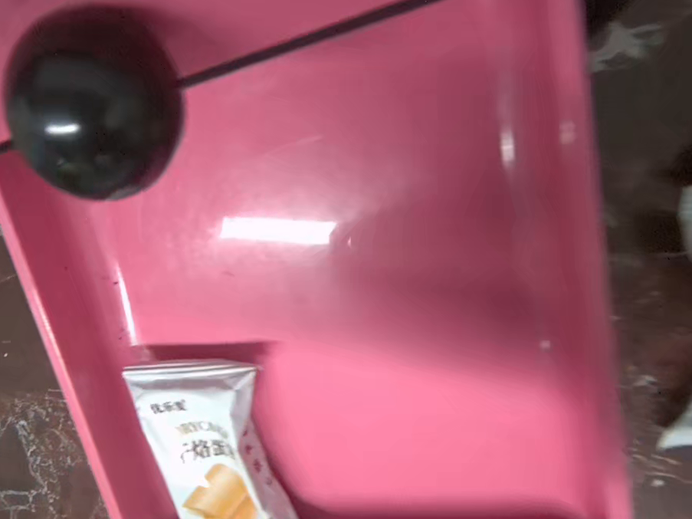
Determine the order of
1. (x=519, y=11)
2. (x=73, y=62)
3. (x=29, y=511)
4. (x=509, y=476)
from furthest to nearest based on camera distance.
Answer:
(x=29, y=511) → (x=509, y=476) → (x=519, y=11) → (x=73, y=62)

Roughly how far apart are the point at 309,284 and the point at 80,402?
0.092 meters

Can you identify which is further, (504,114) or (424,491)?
(424,491)

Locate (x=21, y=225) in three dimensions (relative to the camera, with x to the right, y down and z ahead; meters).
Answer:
(-0.110, -0.011, 0.161)

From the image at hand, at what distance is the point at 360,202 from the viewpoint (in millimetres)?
167

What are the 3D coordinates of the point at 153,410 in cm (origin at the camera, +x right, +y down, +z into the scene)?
(-7.2, 5.2, 18.1)

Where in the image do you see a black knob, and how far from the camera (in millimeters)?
(92, 99), 78 millimeters

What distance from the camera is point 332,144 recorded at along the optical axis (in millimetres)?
164

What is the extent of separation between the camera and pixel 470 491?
0.190 m

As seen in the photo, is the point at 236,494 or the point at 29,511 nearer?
the point at 236,494

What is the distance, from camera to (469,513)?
0.632 feet

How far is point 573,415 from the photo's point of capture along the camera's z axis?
166mm

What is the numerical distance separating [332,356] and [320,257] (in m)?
0.034

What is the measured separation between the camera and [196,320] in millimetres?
189

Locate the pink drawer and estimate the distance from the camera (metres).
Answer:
(391, 302), 0.175 metres

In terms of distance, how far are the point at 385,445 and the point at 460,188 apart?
9.0 centimetres

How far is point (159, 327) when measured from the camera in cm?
19.2

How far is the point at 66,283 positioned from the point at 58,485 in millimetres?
157

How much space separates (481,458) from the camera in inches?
7.29

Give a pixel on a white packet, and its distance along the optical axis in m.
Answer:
(218, 455), 0.182 m
